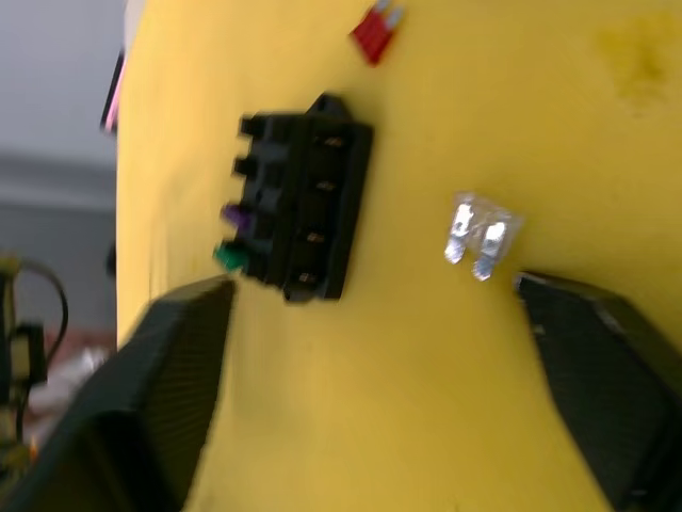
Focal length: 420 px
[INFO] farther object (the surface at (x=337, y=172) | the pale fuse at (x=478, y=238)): The surface at (x=337, y=172)
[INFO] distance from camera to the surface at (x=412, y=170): 5.1 in
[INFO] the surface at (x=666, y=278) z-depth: 3.0 in
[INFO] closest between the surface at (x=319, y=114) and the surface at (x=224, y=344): The surface at (x=224, y=344)
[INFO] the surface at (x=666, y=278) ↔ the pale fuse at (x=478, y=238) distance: 1.5 in
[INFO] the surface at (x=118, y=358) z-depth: 2.4 in
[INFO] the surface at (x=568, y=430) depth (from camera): 3.1 in
